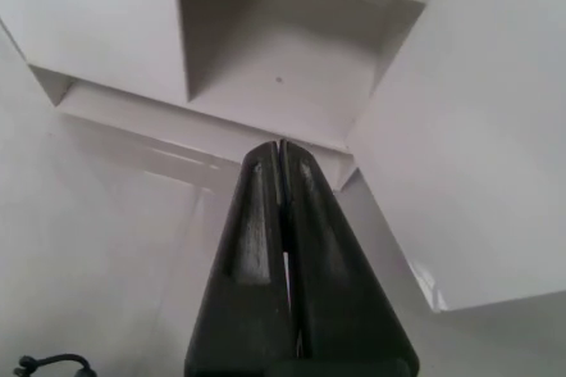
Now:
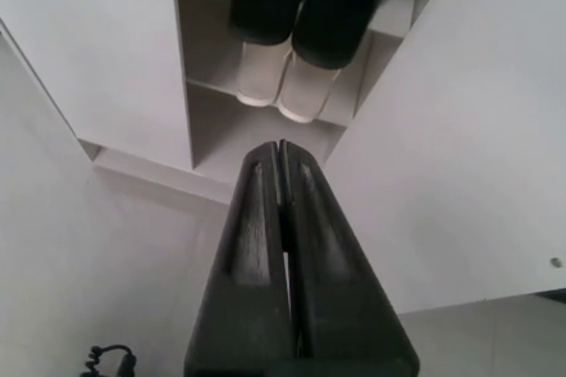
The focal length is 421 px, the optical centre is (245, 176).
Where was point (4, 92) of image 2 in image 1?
out of view
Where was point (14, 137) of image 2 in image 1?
out of view
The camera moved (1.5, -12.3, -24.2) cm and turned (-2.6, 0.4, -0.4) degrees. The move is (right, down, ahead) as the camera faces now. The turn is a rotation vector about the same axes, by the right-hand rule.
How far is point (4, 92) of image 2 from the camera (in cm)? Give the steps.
Match in image 1: out of view, so can't triangulate
Estimated depth ≈ 107.1 cm
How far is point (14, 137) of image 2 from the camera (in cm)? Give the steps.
Match in image 1: out of view, so can't triangulate
Estimated depth ≈ 103.6 cm
